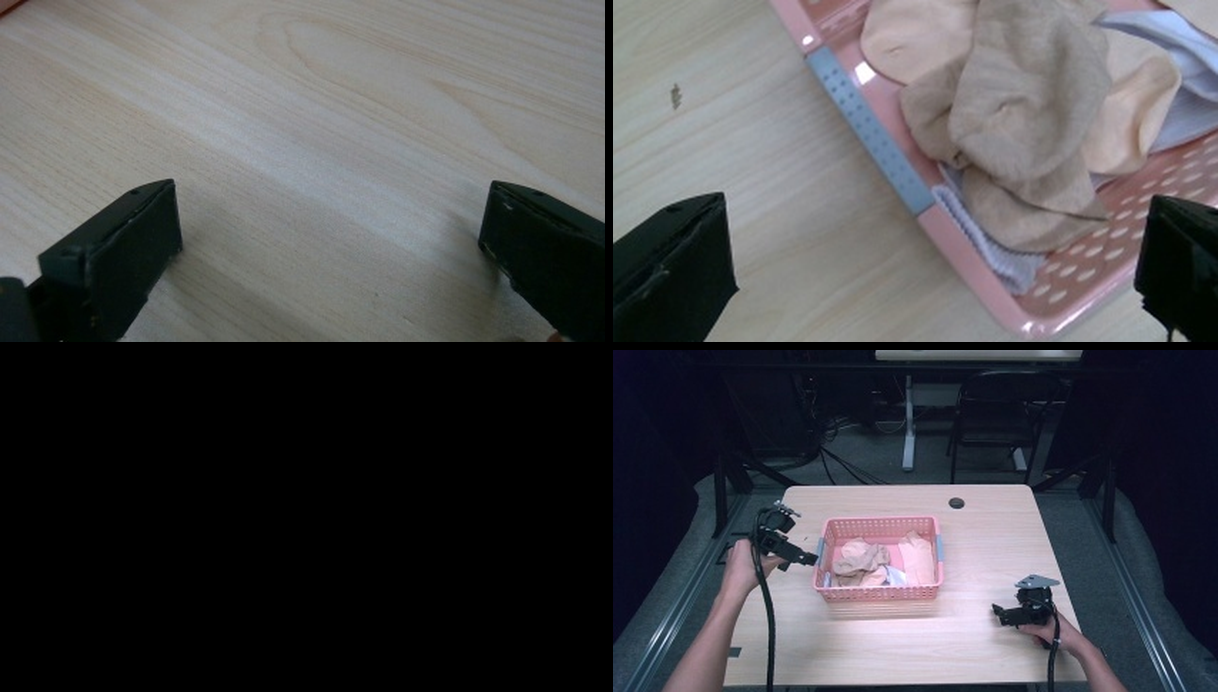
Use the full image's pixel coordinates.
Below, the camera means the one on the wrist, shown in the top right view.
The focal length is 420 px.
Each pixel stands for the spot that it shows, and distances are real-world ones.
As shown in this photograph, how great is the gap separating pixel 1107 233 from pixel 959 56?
12.9cm

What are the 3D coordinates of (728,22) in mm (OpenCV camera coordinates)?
(-117, -93, 257)

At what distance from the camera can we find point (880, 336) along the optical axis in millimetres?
231

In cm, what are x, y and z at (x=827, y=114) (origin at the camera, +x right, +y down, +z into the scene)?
(-5.4, -3.4, 25.1)

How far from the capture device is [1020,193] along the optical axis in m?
0.214

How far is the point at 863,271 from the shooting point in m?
0.236

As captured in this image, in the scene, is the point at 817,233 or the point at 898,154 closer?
the point at 898,154

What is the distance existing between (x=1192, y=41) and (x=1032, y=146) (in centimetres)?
10.5

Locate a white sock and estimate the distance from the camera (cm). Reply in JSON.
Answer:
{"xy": [1209, 62], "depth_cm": 22.7}

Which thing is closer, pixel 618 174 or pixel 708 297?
pixel 708 297

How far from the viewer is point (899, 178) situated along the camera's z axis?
6.39 inches

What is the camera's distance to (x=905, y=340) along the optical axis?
231 mm

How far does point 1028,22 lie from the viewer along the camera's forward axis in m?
0.243

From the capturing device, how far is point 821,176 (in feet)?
0.800

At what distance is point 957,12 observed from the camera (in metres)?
0.258

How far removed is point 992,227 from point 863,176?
0.081 metres

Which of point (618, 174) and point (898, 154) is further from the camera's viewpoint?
point (618, 174)

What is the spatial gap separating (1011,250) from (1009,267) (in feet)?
0.065
